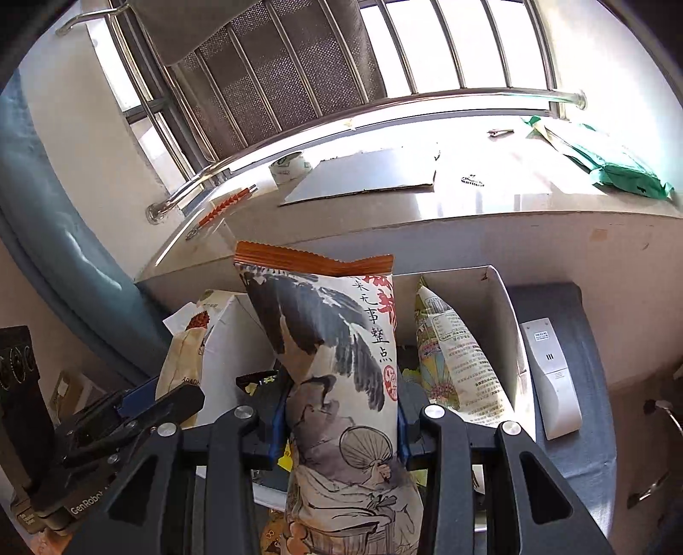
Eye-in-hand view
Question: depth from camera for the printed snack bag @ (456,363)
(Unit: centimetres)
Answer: The depth is 17.9 centimeters.

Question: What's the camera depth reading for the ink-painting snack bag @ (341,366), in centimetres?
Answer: It's roughly 7.7 centimeters from the lens.

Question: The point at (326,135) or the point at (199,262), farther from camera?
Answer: Farther: the point at (326,135)

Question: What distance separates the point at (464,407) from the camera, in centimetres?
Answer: The point at (464,407) sits about 16.0 centimeters away.

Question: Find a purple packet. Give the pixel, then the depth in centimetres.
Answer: I can't find the purple packet in this picture.

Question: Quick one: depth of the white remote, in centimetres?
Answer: Roughly 19.1 centimeters from the viewpoint.

